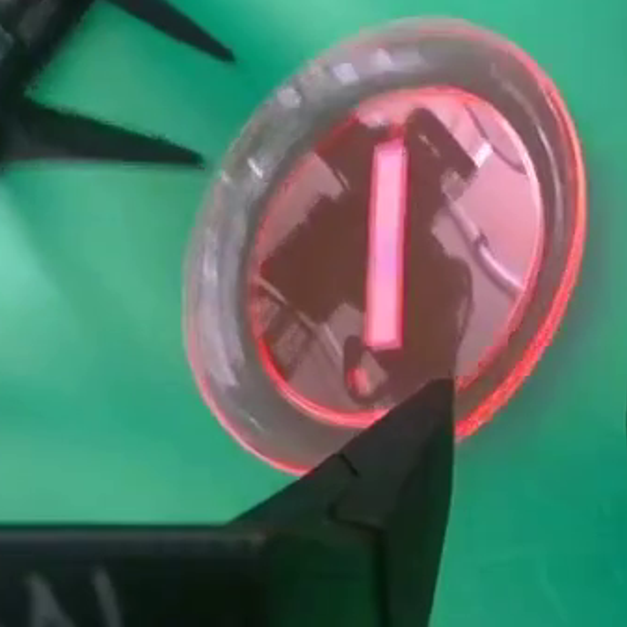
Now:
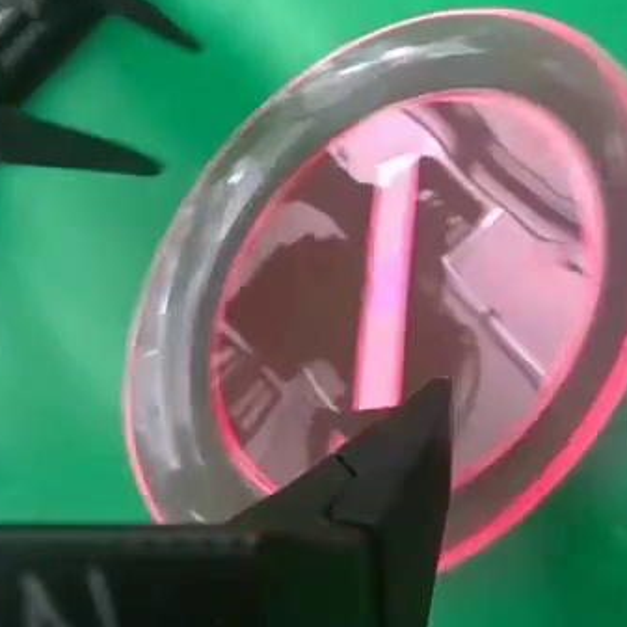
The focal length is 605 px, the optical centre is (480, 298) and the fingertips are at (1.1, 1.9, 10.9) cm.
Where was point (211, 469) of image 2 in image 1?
[269, 394]
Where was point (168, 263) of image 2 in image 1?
[205, 237]
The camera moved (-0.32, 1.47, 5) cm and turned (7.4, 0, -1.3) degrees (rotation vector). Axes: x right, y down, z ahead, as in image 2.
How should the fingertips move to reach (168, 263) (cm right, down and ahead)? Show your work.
Match in image 1: (205, 237)
Lens distortion: small
With the camera's turn undone = (205, 237) rotated by (-7.4, 0, 1.3) degrees = (207, 309)
Disparity in y = 309 − 263 = 46 px
Pixels from centre = 309 − 298 = 11 px
Depth = (focal length × move down − pixels from centre × move ahead) / disparity = (605 × 1.47 − 11 × 5) / 46 = (889.35 − 55) / 46 = 834.35 / 46 = 18.1 cm
Right of the camera = (x − centre x) × depth / focal length = (168 − 480) × 18.1 / 605 = -9.3 cm
Down from the camera = (y − centre y) × depth / focal length = (263 − 298) × 18.1 / 605 = -1.0 cm
From the fingertips = (right, down, depth) − fingertips = (-9.3, -1.0, 18.1) − (1.1, 1.9, 10.9) = (-10.4, -2.9, 7.2) cm
Between the fingers? no
